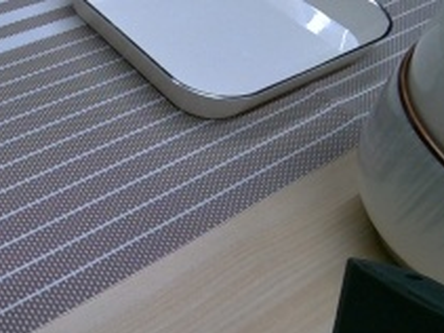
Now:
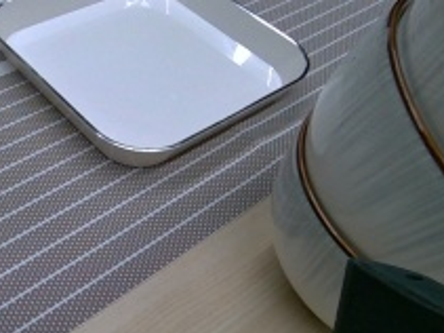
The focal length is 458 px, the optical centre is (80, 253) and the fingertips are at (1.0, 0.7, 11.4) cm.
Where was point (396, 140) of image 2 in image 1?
out of view
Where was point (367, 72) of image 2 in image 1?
out of view
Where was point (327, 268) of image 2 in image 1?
[428, 202]
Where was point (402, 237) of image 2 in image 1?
out of view
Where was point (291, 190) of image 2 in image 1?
[388, 126]
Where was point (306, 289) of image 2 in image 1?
[395, 233]
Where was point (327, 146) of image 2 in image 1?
[437, 72]
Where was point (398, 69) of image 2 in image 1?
out of view
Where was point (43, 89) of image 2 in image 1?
[114, 40]
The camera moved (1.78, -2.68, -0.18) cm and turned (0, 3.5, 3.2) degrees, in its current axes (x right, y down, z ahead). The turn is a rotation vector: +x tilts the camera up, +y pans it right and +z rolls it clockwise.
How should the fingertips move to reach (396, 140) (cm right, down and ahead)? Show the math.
In image 1: out of view, so can't triangulate
Depth ≈ 12.0 cm
Right of the camera = (x − centre x) × depth / focal length = (396 − 80) × 12.0 / 458 = 8.3 cm
Down from the camera = (y − centre y) × depth / focal length = (140 − 253) × 12.0 / 458 = -3.0 cm
From the fingertips = (right, down, depth) − fingertips = (8.3, -3.0, 12.0) − (1.0, 0.7, 11.4) = (7.3, -3.7, 0.6) cm
If I closed now, would that point be between the fingertips? no
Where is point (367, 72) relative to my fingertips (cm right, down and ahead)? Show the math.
In image 1: out of view, so can't triangulate
Depth ≈ 13.1 cm
Right of the camera = (x − centre x) × depth / focal length = (367 − 80) × 13.1 / 458 = 8.2 cm
Down from the camera = (y − centre y) × depth / focal length = (72 − 253) × 13.1 / 458 = -5.2 cm
From the fingertips = (right, down, depth) − fingertips = (8.2, -5.2, 13.1) − (1.0, 0.7, 11.4) = (7.2, -5.9, 1.7) cm
If I closed now, would that point be between the fingertips? no
